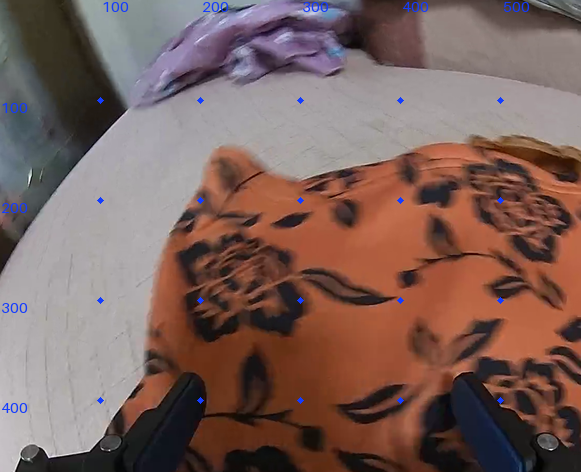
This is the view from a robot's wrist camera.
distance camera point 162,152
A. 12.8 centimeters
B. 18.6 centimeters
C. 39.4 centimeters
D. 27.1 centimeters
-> C. 39.4 centimeters
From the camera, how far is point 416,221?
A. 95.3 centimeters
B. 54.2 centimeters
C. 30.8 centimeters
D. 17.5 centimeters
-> D. 17.5 centimeters
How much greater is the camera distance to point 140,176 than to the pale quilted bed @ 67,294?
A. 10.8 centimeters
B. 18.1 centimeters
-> A. 10.8 centimeters
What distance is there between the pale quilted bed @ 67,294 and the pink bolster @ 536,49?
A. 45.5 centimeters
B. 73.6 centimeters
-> B. 73.6 centimeters
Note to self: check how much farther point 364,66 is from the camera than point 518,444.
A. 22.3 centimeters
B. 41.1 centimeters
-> B. 41.1 centimeters
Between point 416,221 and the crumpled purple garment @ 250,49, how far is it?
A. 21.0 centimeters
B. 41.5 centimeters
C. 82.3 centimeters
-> B. 41.5 centimeters
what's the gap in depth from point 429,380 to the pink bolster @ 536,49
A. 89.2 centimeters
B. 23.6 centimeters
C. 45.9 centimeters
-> B. 23.6 centimeters
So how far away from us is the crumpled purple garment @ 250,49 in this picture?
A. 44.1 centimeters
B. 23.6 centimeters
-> A. 44.1 centimeters
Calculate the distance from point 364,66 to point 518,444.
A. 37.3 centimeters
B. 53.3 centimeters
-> B. 53.3 centimeters
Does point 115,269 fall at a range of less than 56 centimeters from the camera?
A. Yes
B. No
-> A. Yes
